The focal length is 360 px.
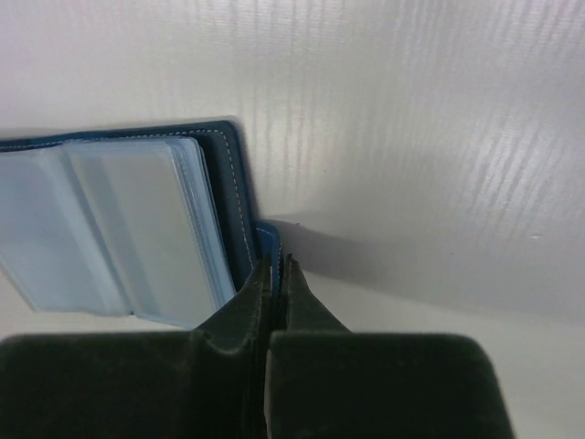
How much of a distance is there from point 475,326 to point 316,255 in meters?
0.070

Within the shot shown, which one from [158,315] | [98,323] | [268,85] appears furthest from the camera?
[98,323]

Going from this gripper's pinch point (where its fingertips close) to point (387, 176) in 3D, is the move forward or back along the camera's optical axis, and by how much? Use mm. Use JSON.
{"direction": "back", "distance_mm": 23}

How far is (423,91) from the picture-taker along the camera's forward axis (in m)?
0.110

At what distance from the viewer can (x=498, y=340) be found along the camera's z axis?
0.470 feet

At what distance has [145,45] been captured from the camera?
0.423 feet

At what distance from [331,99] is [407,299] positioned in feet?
0.279

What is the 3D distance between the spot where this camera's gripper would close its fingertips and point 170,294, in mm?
61

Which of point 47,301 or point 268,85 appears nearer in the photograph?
point 268,85

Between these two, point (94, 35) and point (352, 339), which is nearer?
point (352, 339)

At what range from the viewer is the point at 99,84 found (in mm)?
142

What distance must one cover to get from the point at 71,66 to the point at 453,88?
14.3cm

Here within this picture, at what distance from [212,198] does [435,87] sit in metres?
0.088

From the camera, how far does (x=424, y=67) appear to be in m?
0.107

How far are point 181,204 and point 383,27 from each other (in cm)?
9.5

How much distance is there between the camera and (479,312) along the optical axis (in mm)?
140

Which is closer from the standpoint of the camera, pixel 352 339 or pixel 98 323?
pixel 352 339

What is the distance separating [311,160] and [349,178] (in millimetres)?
15

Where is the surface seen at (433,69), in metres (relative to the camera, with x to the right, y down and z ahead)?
(0.041, -0.045, 0.106)

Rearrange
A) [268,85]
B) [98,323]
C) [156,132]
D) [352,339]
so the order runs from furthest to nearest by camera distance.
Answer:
[98,323] > [156,132] > [268,85] > [352,339]

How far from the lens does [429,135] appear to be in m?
0.115

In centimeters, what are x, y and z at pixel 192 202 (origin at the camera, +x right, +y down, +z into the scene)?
(-4.0, -0.7, 14.2)

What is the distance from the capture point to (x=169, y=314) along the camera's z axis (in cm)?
18.1

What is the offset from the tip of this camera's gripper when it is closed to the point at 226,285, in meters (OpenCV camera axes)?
(-0.025, 0.009, 0.012)

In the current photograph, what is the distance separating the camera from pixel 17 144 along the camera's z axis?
0.544ft

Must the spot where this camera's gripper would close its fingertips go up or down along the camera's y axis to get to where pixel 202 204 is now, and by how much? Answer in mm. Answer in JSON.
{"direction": "up", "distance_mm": 26}

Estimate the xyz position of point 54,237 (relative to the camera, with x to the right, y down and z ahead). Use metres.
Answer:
(-0.119, 0.008, 0.175)
